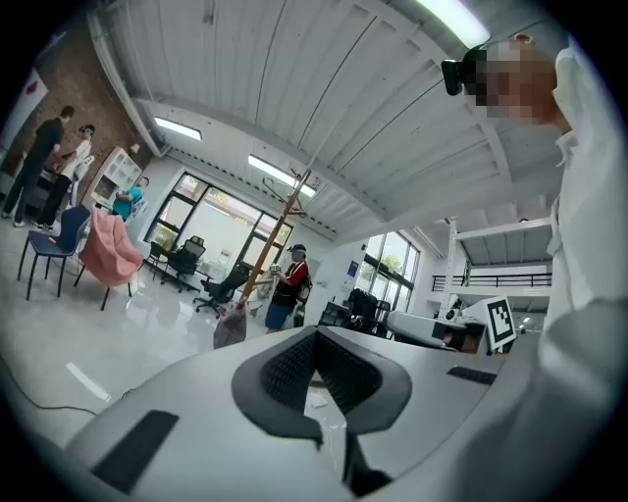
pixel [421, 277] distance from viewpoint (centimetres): 594
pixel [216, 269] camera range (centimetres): 286
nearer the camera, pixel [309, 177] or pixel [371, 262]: pixel [309, 177]
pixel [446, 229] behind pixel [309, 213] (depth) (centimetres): 121
